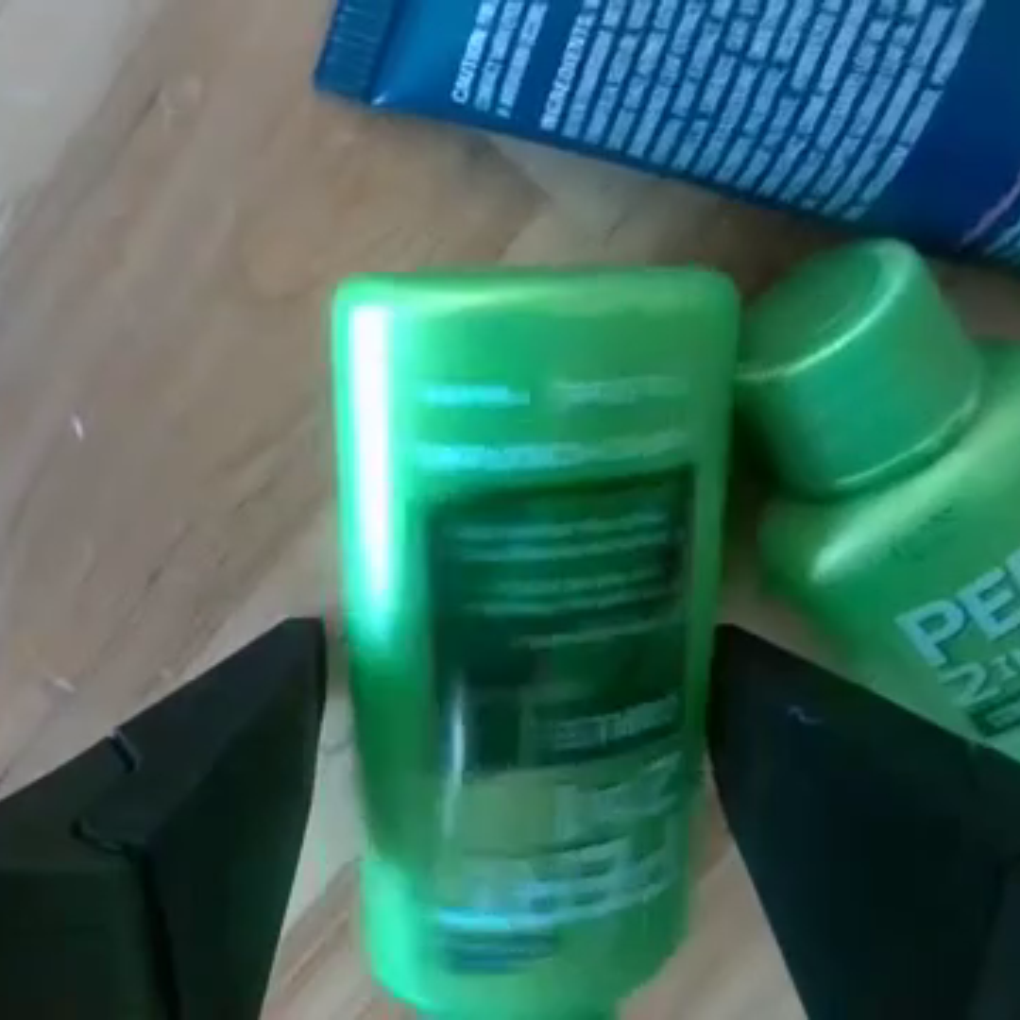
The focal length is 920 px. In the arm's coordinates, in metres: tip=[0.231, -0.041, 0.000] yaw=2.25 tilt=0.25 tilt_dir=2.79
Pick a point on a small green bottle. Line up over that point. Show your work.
Small green bottle: pixel (534, 568)
Going straight down, the gripper lands at: (507, 677)
Error right in the picture ≈ -0.007 m (measured in the arm's xy plane; from this camera angle, the point appears right of the landing spot)
Error up in the picture ≈ 0.023 m
Picture right, in the arm's axes = (cos(yaw), sin(yaw)) = (cos(2.25), sin(2.25)) = (-0.628, 0.778)
Picture up, in the arm's axes = (-sin(yaw), cos(yaw)) = (-0.778, -0.628)
Move = error right · picture right + error up · picture up = -0.007 · (-0.628, 0.778) + 0.023 · (-0.778, -0.628) = (-0.013, -0.020) m
New position = tip + move = (0.231, -0.041) + (-0.013, -0.020) = (0.218, -0.061) m
Distance to move = √((-0.013)² + (-0.020)²) = 0.024 m
Lined up already (within 0.02 m)? 0.024 ≥ 0.02, so no
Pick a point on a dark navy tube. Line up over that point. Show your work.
Dark navy tube: pixel (789, 114)
Going straight down, the gripper lands at: (507, 677)
Error right in the picture ≈ 0.017 m
Error up in the picture ≈ 0.059 m
Picture right, in the arm's axes = (cos(yaw), sin(yaw)) = (cos(2.25), sin(2.25)) = (-0.628, 0.778)
Picture up, in the arm's axes = (-sin(yaw), cos(yaw)) = (-0.778, -0.628)
Move = error right · picture right + error up · picture up = 0.017 · (-0.628, 0.778) + 0.059 · (-0.778, -0.628) = (-0.057, -0.024) m
New position = tip + move = (0.231, -0.041) + (-0.057, -0.024) = (0.174, -0.065) m
Distance to move = √((-0.057)² + (-0.024)²) = 0.062 m
Lined up already (within 0.02 m)? 0.062 ≥ 0.02, so no
